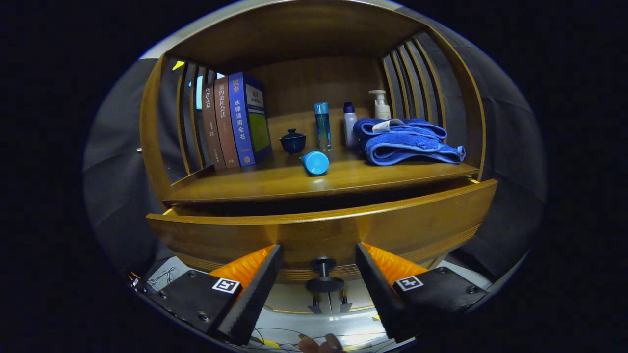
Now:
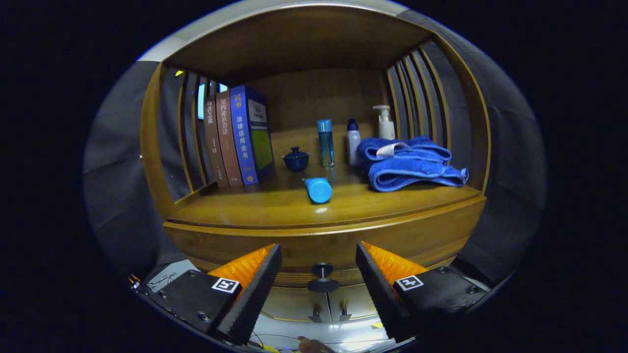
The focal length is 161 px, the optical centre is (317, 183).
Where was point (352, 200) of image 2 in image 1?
[349, 172]
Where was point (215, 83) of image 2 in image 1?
[213, 72]
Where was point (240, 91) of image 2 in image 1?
[238, 77]
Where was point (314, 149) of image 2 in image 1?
[311, 132]
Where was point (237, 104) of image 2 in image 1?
[235, 89]
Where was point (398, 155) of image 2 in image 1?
[394, 130]
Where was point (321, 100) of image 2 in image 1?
[317, 85]
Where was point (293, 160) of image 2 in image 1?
[290, 141]
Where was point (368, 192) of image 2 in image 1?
[365, 166]
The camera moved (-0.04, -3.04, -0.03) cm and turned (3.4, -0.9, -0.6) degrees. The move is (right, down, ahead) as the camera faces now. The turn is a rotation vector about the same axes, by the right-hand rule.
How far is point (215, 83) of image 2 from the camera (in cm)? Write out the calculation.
In image 1: (213, 72)
Lens distortion: too large to triangulate
Depth ≈ 30.9 cm
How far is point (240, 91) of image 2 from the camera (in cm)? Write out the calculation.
In image 1: (238, 77)
Lens distortion: too large to triangulate
Depth ≈ 27.8 cm
